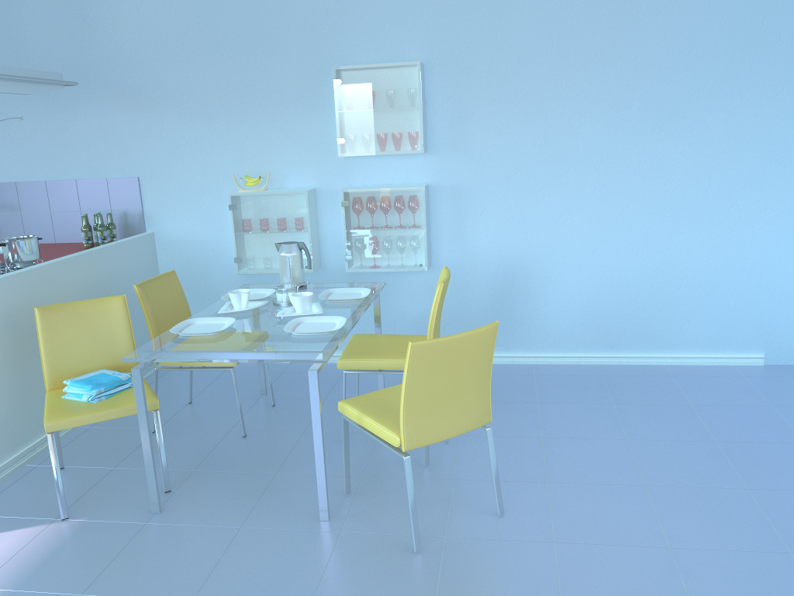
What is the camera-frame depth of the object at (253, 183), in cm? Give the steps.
Edge pixels: (233, 180), (269, 178)
Real span across the line of sight ≈ 19.8 cm
Span in the image = √((269 - 233)² + (180 - 178)²) = 36 px
Focal length ≈ 690 px
Distance from the camera = focal length × real span / span in the image = 690 × 19.8 / 36 = 379.5 cm
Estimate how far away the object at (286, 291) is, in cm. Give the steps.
Edge pixels: (274, 292), (306, 288)
Real span across the line of sight ≈ 14.1 cm
Span in the image = √((306 - 274)² + (292 - 288)²) = 32 px
Distance from the camera = focal length × real span / span in the image = 690 × 14.1 / 32 = 304.0 cm
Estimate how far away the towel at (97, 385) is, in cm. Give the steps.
Edge pixels: (63, 391), (130, 378)
Real span across the line of sight ≈ 26.3 cm
Span in the image = √((130 - 63)² + (391 - 378)²) = 68 px
Distance from the camera = focal length × real span / span in the image = 690 × 26.3 / 68 = 266.9 cm
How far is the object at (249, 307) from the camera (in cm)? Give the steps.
Edge pixels: (218, 313), (268, 301)
Real span across the line of sight ≈ 22.0 cm
Span in the image = √((268 - 218)² + (313 - 301)²) = 51 px
Distance from the camera = focal length × real span / span in the image = 690 × 22.0 / 51 = 297.6 cm
